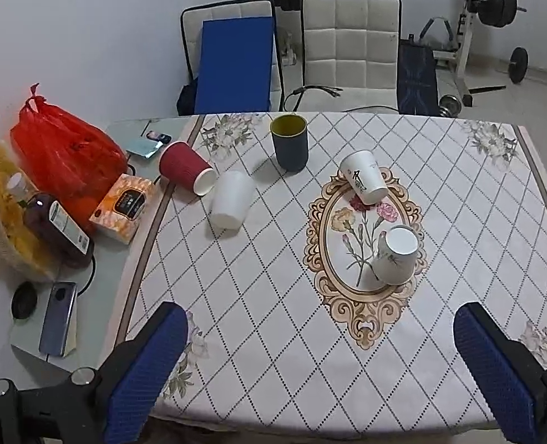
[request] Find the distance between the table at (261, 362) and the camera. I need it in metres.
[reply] The table at (261, 362) sits about 0.488 metres away.
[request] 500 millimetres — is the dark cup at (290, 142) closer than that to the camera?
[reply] no
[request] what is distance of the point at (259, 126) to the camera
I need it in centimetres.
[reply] 80.4 centimetres.
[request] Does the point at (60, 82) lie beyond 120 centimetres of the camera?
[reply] no
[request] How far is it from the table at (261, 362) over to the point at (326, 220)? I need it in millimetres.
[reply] ~283 millimetres
